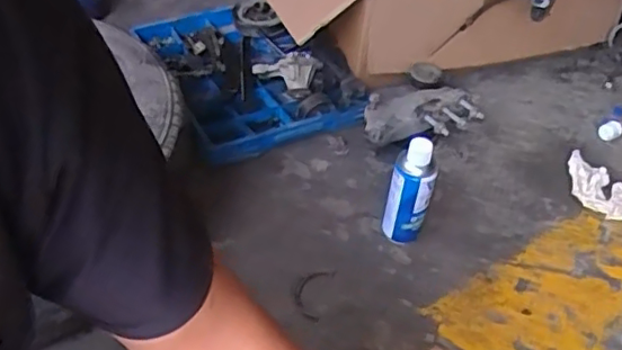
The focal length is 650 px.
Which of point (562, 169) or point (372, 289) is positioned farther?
point (562, 169)

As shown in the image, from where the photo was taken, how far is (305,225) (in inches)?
44.47

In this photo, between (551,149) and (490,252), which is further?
(551,149)

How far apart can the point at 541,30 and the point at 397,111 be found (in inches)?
14.47

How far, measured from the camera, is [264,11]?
148.8cm

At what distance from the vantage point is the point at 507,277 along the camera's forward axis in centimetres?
106.1

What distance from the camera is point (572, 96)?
4.731ft

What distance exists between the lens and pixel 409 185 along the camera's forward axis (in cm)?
101.4

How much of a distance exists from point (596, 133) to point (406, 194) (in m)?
0.556

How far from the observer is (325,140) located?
1292mm

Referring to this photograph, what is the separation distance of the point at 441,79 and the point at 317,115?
0.262 meters

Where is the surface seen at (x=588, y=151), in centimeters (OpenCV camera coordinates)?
(55.3, -4.7, 130.2)

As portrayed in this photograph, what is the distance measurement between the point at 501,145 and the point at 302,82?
0.424 meters

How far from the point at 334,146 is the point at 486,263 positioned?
1.222 feet

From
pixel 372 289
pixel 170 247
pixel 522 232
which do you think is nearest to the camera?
pixel 170 247

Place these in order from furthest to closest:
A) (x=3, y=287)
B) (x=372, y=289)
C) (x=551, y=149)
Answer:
(x=551, y=149), (x=372, y=289), (x=3, y=287)

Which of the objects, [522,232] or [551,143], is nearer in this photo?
[522,232]

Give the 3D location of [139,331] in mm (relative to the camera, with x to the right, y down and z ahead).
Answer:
(-92, 84, 350)

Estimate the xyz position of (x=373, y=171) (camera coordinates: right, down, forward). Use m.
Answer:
(0.116, -0.006, 1.212)

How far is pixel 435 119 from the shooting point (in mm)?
1199

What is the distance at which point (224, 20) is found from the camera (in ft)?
5.002

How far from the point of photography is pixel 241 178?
3.976ft

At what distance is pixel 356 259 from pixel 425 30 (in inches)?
20.03
